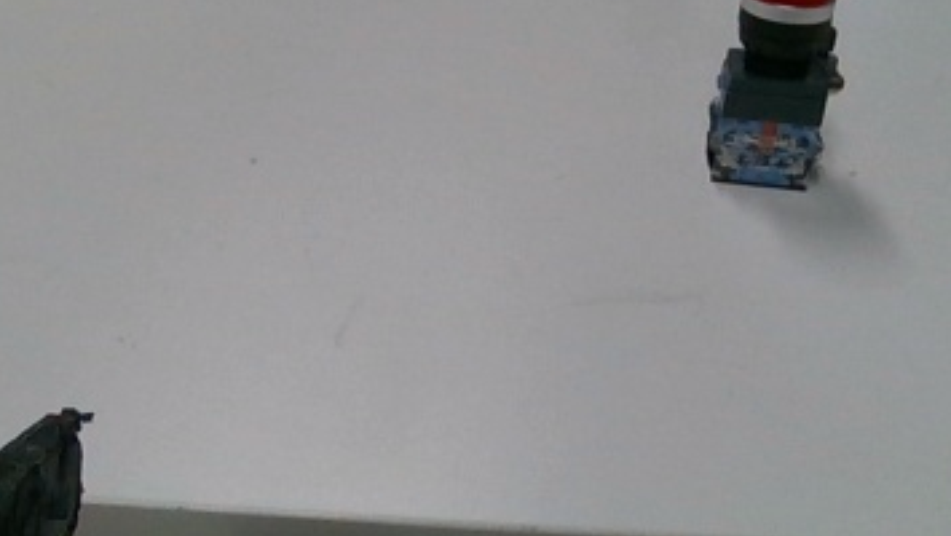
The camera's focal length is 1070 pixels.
For the fingers to line up with the red-capped button at (783,68), the hand should shift 11.0 cm right.
The forward distance from the fingertips along the approach axis to the red-capped button at (783,68) is 25.0 cm.
